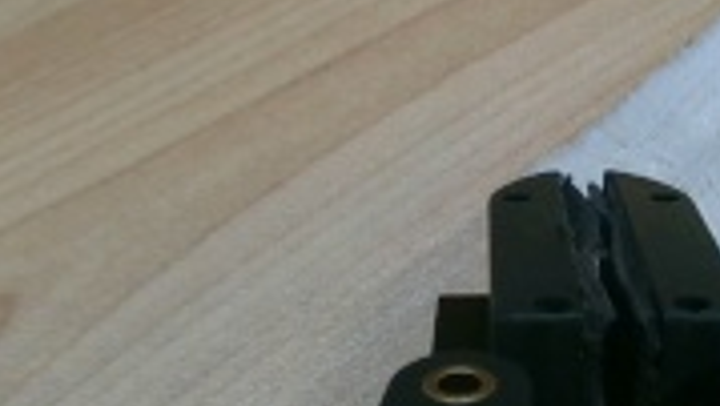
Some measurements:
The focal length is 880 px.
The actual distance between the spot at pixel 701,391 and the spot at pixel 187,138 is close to 0.084 m.
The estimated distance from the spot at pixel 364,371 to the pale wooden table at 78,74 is 0.064 m.
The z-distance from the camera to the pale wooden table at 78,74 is 0.141 m.
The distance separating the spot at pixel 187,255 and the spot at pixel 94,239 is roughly 0.013 m.
